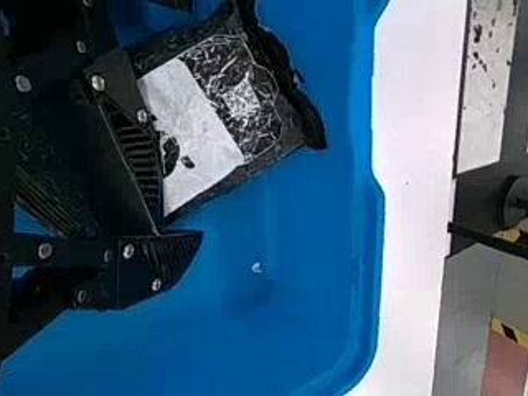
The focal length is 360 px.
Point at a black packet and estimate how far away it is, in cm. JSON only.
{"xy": [236, 116], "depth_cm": 17.1}
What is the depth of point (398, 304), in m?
0.343
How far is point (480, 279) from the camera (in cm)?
214.0
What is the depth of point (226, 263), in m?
0.226
